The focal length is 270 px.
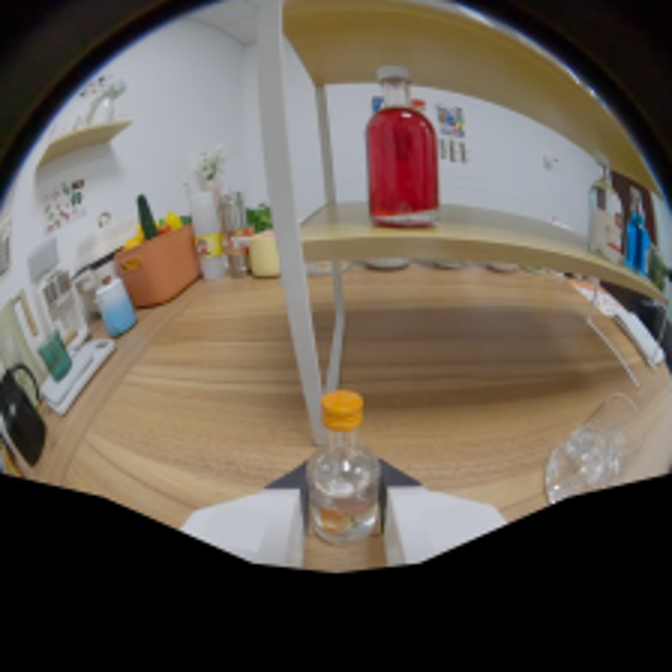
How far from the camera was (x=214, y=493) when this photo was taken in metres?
0.162

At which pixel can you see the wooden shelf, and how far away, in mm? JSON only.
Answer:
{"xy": [451, 232], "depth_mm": 115}

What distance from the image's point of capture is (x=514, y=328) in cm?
31.7

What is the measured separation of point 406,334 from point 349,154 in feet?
5.735

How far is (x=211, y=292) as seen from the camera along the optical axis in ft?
1.679

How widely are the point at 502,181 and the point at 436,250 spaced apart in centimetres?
217.2

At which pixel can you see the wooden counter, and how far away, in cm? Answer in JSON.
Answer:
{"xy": [226, 391], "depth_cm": 26.0}

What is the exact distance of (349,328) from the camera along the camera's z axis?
34.8 centimetres

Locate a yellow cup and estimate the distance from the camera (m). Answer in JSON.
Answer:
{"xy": [265, 253], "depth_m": 0.503}

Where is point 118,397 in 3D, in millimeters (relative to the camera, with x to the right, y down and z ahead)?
(-291, 80, 251)

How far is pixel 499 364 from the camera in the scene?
10.23 inches

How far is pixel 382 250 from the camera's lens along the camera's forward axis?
0.365 ft

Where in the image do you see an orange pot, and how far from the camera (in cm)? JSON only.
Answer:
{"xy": [157, 265], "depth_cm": 43.9}

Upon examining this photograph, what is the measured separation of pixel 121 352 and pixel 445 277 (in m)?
0.629

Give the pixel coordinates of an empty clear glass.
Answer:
(592,448)

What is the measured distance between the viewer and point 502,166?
1.365 m

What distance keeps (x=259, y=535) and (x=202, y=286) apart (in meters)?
0.603

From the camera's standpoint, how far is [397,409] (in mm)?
226

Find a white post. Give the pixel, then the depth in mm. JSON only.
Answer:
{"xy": [292, 286], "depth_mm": 122}

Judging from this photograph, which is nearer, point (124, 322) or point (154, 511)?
point (154, 511)

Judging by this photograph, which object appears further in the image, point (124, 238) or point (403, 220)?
point (124, 238)

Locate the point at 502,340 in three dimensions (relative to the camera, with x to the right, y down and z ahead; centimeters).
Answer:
(21.9, 0.4, 29.7)

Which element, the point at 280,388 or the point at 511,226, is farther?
the point at 280,388
